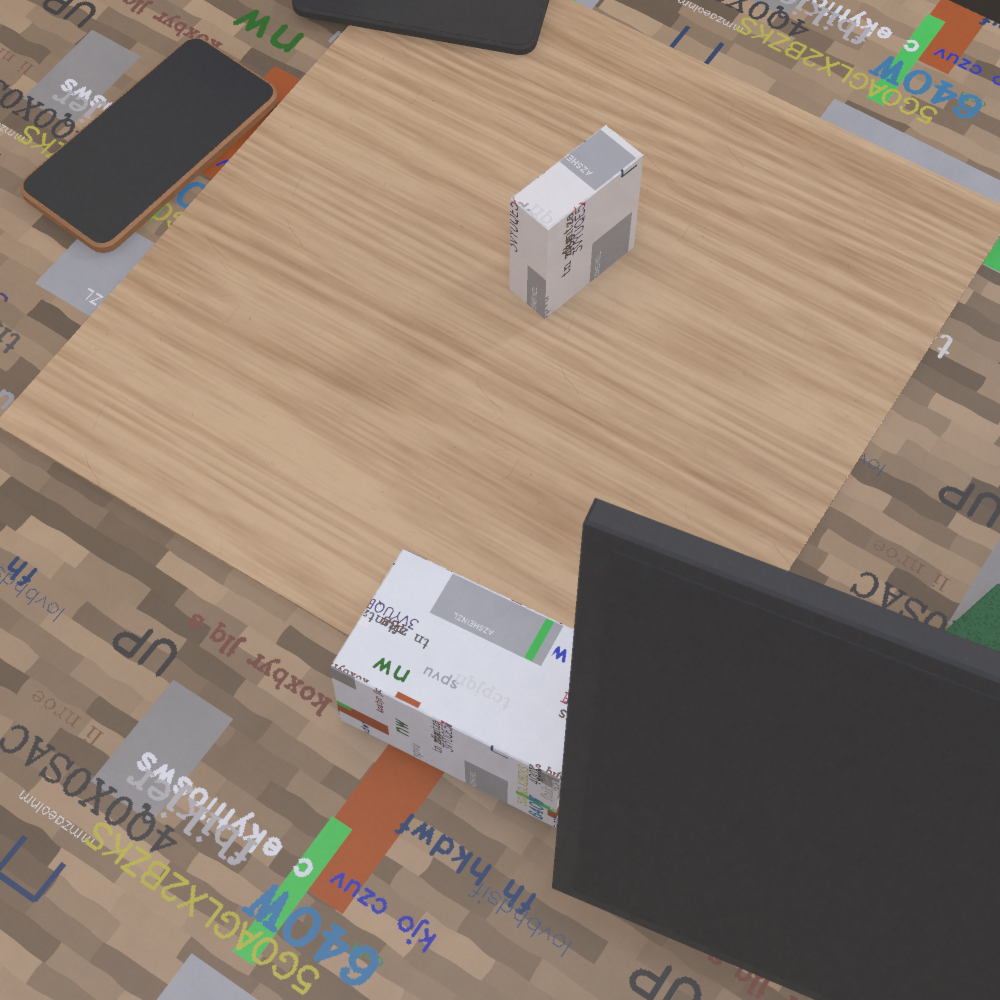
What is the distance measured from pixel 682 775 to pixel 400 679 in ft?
0.960

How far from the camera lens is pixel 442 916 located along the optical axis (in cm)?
87.7

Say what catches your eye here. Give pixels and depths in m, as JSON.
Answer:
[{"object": "phone", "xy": [148, 144], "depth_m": 1.082}]

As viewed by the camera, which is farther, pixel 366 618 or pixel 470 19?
pixel 470 19

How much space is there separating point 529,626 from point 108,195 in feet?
1.250

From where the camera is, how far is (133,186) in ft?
3.504

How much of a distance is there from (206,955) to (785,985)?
285 millimetres

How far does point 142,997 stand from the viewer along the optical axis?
86.0 centimetres

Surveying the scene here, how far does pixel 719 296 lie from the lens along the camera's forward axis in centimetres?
104.0

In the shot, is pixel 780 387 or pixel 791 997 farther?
pixel 780 387

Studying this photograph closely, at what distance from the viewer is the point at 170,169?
3.523ft

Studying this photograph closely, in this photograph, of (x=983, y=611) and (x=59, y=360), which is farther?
(x=59, y=360)

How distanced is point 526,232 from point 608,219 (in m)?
0.052

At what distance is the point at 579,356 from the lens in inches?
40.21

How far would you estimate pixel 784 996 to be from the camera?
86.0 cm

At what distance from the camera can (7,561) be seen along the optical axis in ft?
3.165

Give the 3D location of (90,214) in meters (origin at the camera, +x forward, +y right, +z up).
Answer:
(1.059, -0.230, 0.160)

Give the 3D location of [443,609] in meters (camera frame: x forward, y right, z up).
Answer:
(0.877, -0.026, -0.051)
